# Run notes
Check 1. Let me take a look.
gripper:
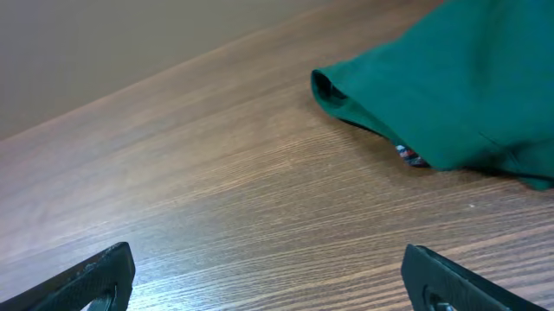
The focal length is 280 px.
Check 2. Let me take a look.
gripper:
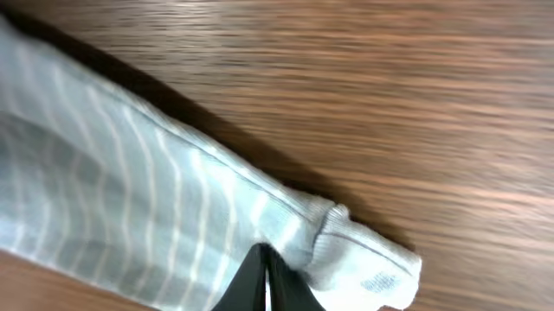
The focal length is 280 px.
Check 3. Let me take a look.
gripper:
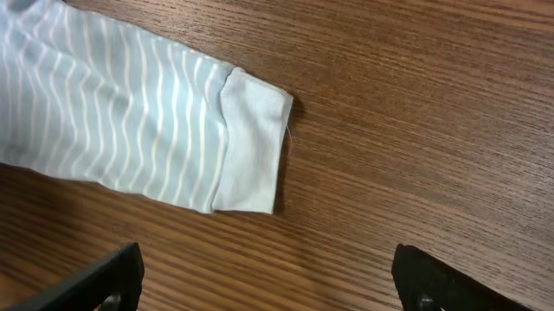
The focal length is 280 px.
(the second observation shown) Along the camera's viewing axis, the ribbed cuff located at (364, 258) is 8.0 cm out.
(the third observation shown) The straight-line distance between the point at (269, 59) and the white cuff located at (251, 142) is 4.3 cm.
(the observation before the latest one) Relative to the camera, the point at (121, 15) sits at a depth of 6.9 cm.
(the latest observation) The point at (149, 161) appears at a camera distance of 16.5 cm.
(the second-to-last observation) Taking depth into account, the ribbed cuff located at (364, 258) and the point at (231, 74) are 6.3 cm apart.
